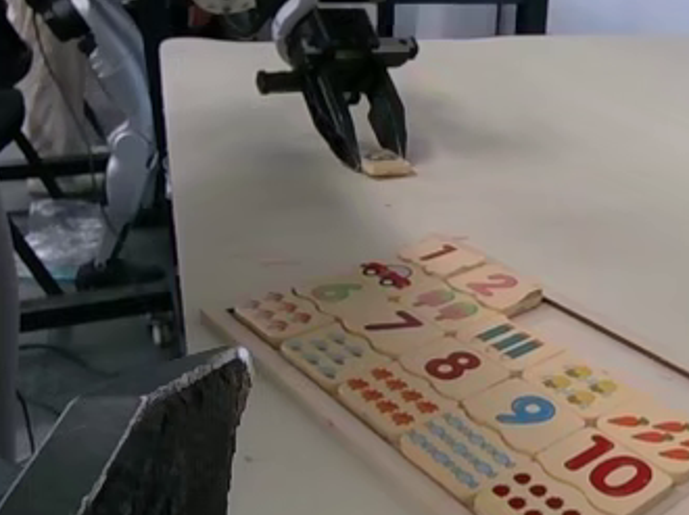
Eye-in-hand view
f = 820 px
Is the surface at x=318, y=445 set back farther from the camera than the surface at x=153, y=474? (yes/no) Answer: Yes.
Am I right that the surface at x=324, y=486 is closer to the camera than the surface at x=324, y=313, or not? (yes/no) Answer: Yes.
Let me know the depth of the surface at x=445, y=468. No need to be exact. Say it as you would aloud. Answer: Ten inches.
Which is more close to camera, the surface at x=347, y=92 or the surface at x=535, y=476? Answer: The surface at x=535, y=476.
